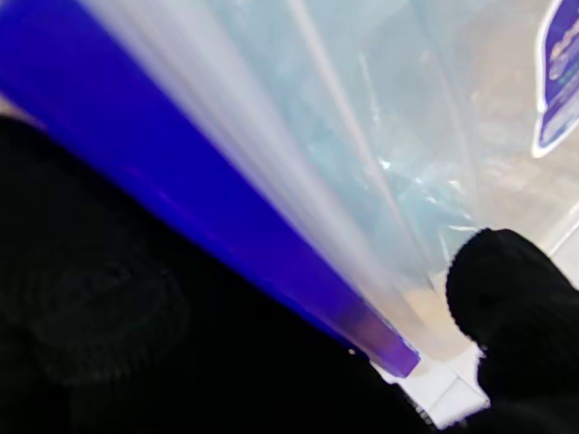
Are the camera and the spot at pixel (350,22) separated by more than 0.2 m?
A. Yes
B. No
B.
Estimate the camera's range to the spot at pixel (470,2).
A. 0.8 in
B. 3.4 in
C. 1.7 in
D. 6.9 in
D.
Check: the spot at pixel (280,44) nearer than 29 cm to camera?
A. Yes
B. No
A.
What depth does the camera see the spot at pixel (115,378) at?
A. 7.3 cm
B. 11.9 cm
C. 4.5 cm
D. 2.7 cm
A.
